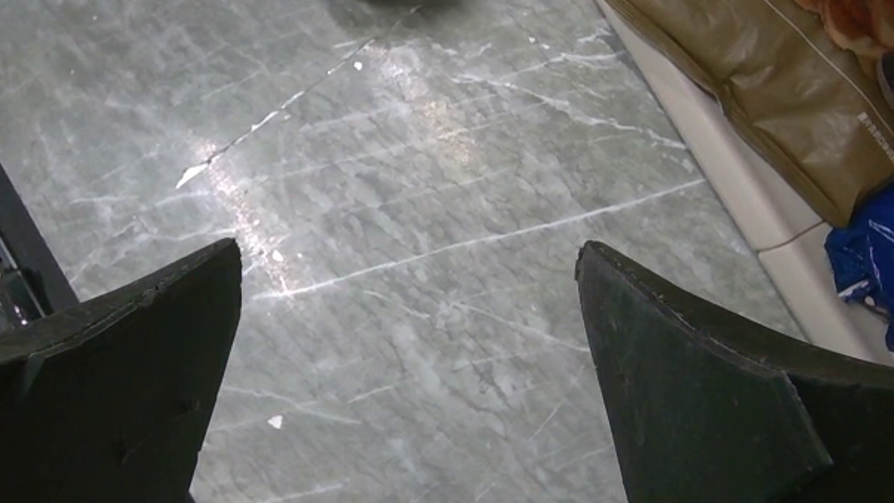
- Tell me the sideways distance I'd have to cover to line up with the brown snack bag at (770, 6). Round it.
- 8 in to the right
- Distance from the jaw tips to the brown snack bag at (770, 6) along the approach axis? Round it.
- 8 in
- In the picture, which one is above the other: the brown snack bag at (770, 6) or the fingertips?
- the brown snack bag at (770, 6)
